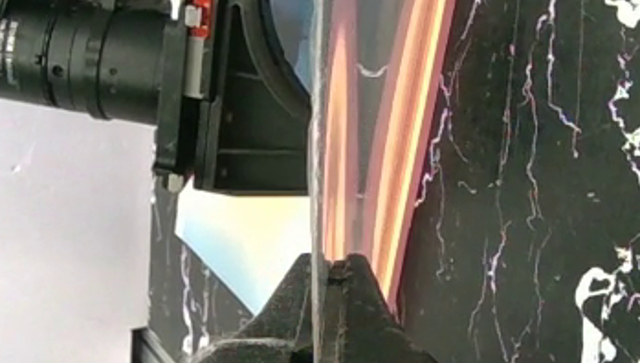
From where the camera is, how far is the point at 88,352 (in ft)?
2.703

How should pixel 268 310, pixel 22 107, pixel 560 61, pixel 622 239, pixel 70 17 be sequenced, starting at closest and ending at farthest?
pixel 268 310 < pixel 622 239 < pixel 560 61 < pixel 70 17 < pixel 22 107

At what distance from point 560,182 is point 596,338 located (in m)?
0.063

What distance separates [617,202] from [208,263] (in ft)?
1.402

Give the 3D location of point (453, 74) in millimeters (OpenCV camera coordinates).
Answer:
(65, -52, 380)

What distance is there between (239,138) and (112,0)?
8.6 centimetres

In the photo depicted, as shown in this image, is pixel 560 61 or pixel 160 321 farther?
pixel 160 321

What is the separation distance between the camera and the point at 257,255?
574 millimetres

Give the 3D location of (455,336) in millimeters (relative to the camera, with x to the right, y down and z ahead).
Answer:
(66, 75, 380)

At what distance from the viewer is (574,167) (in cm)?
31.2

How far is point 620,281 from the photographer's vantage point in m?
0.292

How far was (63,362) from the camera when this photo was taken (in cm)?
81.4

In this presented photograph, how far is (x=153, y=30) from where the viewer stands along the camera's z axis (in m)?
0.371

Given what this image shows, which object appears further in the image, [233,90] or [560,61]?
[233,90]

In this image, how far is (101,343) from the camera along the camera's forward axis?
82.9 cm

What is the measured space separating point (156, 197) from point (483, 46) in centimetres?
49.8

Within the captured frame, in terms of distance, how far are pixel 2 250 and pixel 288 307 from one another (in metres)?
0.716

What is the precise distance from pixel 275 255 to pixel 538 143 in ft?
0.851

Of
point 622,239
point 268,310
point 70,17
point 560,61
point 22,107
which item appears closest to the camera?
point 268,310

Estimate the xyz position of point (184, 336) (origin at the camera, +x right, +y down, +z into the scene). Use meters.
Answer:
(-0.122, 0.140, 0.730)

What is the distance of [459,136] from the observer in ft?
1.235

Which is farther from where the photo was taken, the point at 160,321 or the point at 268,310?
the point at 160,321

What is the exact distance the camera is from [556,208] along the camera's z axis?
12.63 inches
